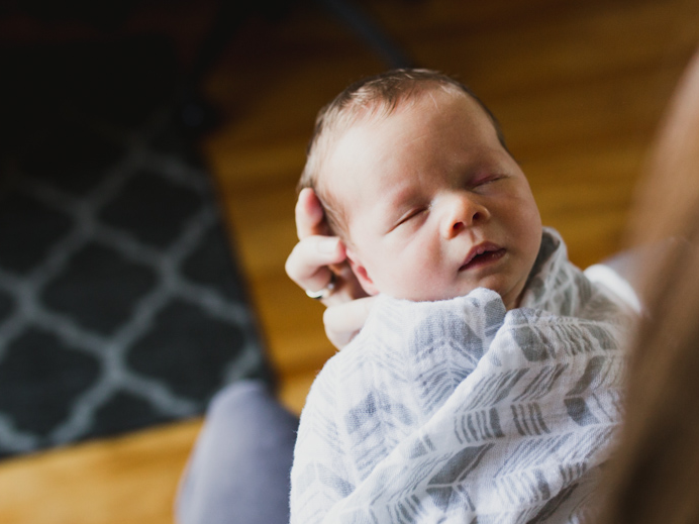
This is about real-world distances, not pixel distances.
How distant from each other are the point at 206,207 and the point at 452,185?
135 centimetres

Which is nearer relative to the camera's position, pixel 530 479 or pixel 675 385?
pixel 675 385

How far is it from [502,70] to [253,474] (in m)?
1.38

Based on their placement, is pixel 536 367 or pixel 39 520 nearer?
pixel 536 367

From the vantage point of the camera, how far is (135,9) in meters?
2.20

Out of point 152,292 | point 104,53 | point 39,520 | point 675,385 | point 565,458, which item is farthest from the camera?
point 104,53

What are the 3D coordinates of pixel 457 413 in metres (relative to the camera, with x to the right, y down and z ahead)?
(0.06, 0.08, 0.50)

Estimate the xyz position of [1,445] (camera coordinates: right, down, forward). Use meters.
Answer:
(-0.55, 0.29, 1.50)

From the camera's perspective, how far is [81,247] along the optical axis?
5.75 ft

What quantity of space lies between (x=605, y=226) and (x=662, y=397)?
1.41m

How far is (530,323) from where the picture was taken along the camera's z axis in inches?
19.8

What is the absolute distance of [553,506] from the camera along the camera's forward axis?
51 centimetres

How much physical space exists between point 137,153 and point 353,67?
19.4 inches

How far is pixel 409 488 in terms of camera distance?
1.67 ft

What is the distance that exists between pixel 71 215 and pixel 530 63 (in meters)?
1.03

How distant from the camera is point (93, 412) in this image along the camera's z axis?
1534mm

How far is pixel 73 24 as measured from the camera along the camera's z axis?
2143mm

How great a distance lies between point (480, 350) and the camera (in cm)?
51

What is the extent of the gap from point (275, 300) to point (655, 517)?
1.33m

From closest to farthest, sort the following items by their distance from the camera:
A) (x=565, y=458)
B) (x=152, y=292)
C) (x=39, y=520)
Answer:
1. (x=565, y=458)
2. (x=39, y=520)
3. (x=152, y=292)

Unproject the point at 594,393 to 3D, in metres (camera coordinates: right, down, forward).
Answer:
(0.14, 0.07, 0.51)

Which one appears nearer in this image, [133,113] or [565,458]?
[565,458]

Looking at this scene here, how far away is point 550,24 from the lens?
2113 millimetres
